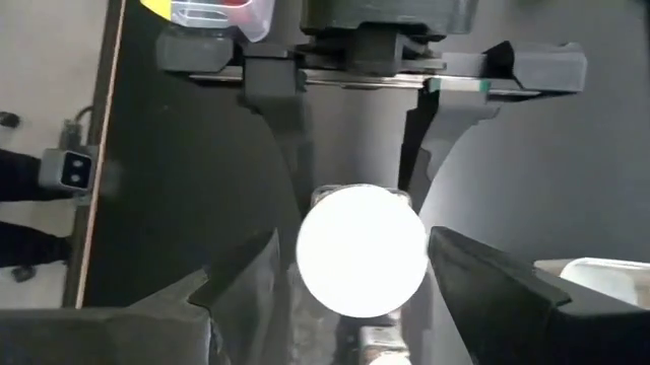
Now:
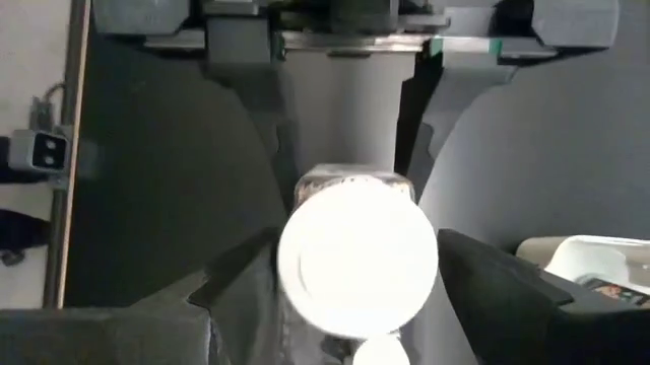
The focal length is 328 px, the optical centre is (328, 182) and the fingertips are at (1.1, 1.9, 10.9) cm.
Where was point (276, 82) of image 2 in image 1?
[298, 110]
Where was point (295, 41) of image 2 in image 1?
[315, 76]
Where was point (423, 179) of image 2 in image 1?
[422, 195]
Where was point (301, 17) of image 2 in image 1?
[321, 58]
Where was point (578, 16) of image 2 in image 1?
[551, 66]
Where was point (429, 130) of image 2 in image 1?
[426, 154]
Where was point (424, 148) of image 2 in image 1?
[422, 170]
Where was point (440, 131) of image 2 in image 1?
[437, 156]
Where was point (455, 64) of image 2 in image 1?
[449, 100]
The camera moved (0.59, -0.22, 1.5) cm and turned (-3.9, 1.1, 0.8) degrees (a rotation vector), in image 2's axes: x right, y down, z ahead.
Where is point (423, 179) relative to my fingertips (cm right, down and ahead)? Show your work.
Same point in image 1: (422, 195)
Lens distortion: small
Corrected for the turn = (422, 195) rotated by (3.9, -1.1, -0.8) degrees = (415, 171)
Disparity in x = 415 − 423 = -8 px, too small to triangulate
Depth ≈ 14.0 cm
Right of the camera = (x − centre x) × depth ÷ focal length = (423 − 328) × 14.0 ÷ 328 = 4.1 cm
Down from the camera = (y − centre y) × depth ÷ focal length = (179 − 182) × 14.0 ÷ 328 = -0.1 cm
Offset = (right, down, depth) − fingertips = (4.1, -0.1, 14.0) − (1.1, 1.9, 10.9) = (3.0, -2.0, 3.1) cm
Would the fingertips close on that exact spot? no
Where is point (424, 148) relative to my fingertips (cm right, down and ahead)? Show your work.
Same point in image 1: (422, 170)
Lens distortion: small
Corrected for the turn = (422, 170) rotated by (3.9, -1.1, -0.8) degrees = (415, 146)
Disparity in x = 415 − 424 = -9 px, too small to triangulate
Depth ≈ 13.4 cm
Right of the camera = (x − centre x) × depth ÷ focal length = (424 − 328) × 13.4 ÷ 328 = 3.9 cm
Down from the camera = (y − centre y) × depth ÷ focal length = (148 − 182) × 13.4 ÷ 328 = -1.4 cm
Offset = (right, down, depth) − fingertips = (3.9, -1.4, 13.4) − (1.1, 1.9, 10.9) = (2.8, -3.3, 2.5) cm
Would the fingertips close on that exact spot? no
